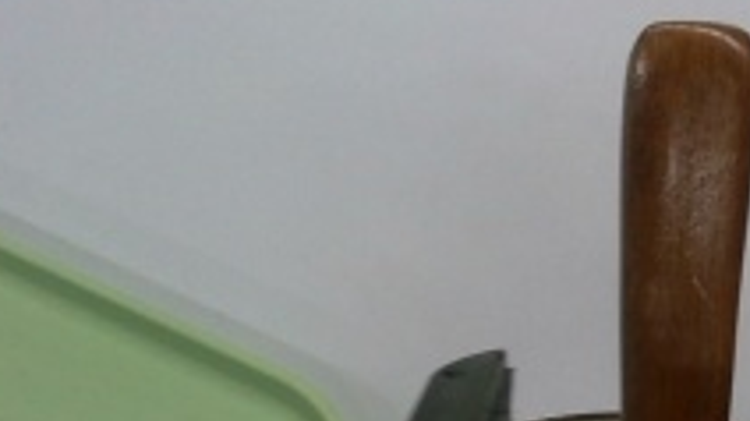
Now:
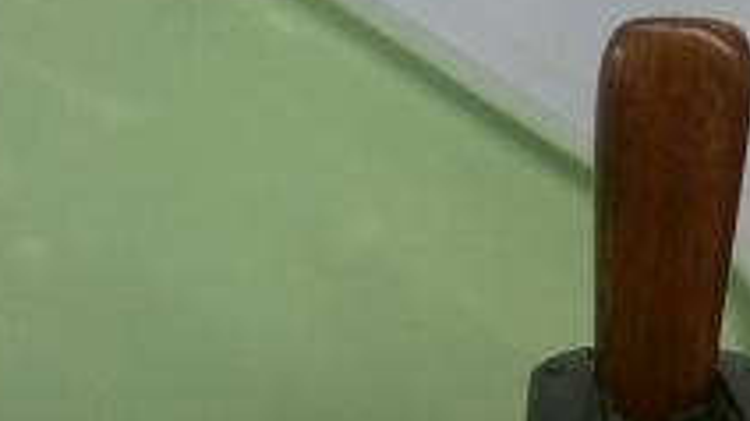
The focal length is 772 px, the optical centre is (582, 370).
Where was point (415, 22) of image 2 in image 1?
out of view
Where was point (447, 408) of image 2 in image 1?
out of view
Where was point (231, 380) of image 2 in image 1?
out of view
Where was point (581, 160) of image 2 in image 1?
[135, 308]
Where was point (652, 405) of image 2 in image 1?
moved
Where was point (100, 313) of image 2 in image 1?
out of view
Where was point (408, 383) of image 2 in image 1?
out of view
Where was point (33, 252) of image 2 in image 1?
out of view
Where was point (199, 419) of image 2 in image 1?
out of view
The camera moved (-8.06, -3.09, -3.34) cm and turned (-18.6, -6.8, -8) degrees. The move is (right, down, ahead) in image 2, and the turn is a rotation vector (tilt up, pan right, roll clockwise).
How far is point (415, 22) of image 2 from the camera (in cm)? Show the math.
In image 1: out of view, so can't triangulate
Depth ≈ 23.0 cm
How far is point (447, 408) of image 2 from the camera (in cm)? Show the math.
In image 1: out of view, so can't triangulate
Depth ≈ 22.0 cm
